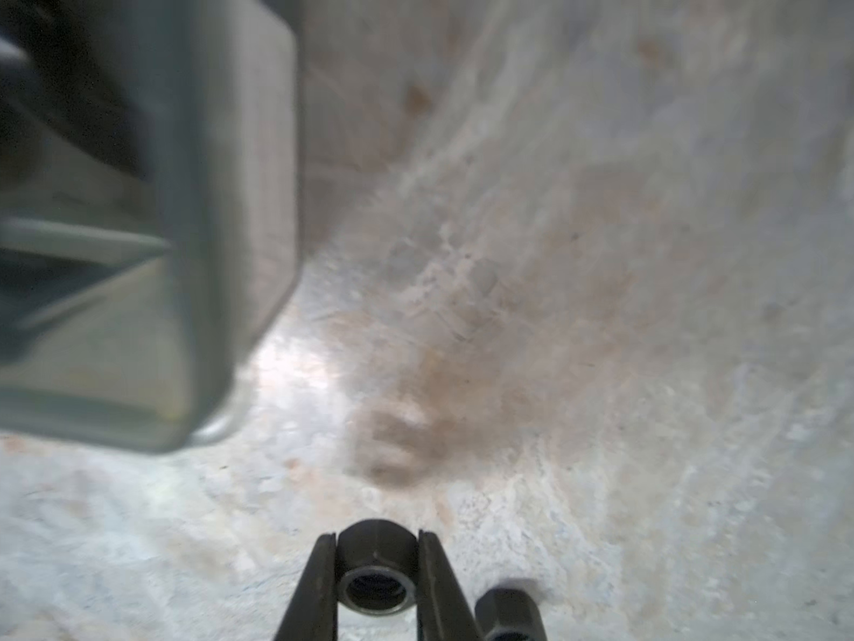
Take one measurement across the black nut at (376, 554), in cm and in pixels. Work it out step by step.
Physical size ≈ 2.4 cm
Endpoints: (376, 519), (376, 615)
Size in the image = 615 - 519 = 96 px
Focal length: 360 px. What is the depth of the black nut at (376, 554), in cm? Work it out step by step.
Depth = focal length · physical size / size in the image = 360 · 2.4 / 96 = 9.0 cm
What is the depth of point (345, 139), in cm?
7.1
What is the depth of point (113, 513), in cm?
13.0
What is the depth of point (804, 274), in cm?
7.5
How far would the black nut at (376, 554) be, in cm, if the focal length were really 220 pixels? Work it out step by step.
Depth = focal length · physical size / size in the image = 220 · 2.4 / 96 = 5.5 cm
